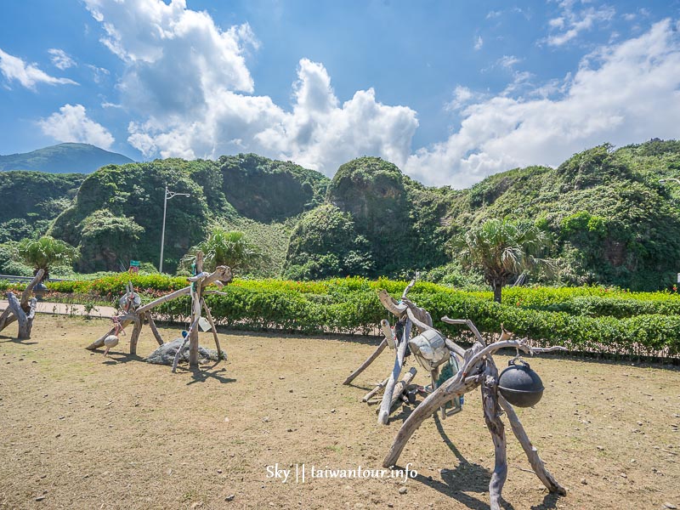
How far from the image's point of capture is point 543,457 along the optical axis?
4.06 metres

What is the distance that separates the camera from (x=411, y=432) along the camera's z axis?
357 cm

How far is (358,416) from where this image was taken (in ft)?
16.6

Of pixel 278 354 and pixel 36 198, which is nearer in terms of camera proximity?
pixel 278 354

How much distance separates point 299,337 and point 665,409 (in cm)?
816

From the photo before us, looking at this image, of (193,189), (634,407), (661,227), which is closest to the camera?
(634,407)

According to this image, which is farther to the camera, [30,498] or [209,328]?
[209,328]

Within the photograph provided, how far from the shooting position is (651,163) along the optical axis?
40.1 metres

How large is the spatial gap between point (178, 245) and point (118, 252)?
8838mm

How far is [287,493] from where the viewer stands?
10.9ft

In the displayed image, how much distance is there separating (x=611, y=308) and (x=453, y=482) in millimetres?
11927

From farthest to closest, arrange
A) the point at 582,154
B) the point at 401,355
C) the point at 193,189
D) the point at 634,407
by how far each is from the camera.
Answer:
the point at 193,189 → the point at 582,154 → the point at 634,407 → the point at 401,355

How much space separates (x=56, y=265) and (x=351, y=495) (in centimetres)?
2766

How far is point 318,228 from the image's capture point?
47.7 meters

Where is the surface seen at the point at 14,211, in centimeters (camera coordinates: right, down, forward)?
(-5544, -744, 6264)

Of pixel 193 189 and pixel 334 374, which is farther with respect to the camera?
pixel 193 189

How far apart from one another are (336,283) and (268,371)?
375 inches

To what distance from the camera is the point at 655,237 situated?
25.6 meters

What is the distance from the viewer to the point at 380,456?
400cm

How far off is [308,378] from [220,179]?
2789 inches

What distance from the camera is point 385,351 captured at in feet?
30.4

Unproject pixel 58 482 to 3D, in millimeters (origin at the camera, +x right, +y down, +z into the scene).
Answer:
(-2575, 2077, 3364)

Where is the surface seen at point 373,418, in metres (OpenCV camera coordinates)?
(0.46, 2.24, 5.01)
